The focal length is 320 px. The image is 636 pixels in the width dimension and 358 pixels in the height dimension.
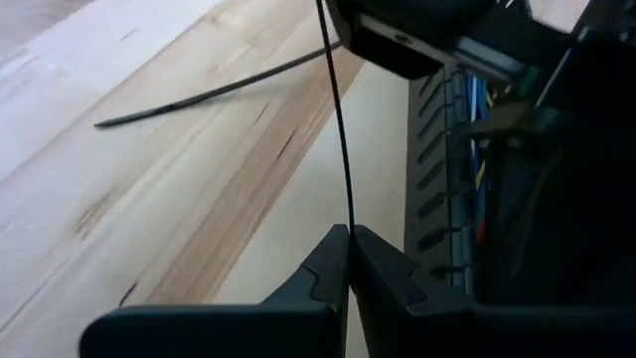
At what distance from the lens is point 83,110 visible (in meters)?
0.145

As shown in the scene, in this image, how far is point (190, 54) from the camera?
17.3cm

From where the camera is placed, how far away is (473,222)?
119 mm

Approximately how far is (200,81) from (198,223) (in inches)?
3.04

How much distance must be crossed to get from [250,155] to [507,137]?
10.9cm

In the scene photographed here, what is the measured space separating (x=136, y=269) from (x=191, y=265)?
0.020 meters

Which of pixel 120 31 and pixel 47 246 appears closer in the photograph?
pixel 47 246

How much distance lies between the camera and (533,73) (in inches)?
3.13

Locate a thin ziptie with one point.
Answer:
(339, 118)

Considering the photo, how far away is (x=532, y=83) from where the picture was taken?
0.080m

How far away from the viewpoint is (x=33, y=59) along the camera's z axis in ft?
0.492

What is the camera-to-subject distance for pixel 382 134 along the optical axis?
0.181 metres

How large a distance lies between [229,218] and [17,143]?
0.303 feet

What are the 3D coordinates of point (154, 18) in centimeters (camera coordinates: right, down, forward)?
(-9.3, -9.1, 17.8)

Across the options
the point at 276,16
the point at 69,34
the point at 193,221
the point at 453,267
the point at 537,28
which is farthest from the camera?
the point at 276,16

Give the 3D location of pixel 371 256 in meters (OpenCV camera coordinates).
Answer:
(0.012, 0.018, 0.080)

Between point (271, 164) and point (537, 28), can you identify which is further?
point (271, 164)

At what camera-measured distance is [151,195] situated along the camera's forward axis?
0.137 m
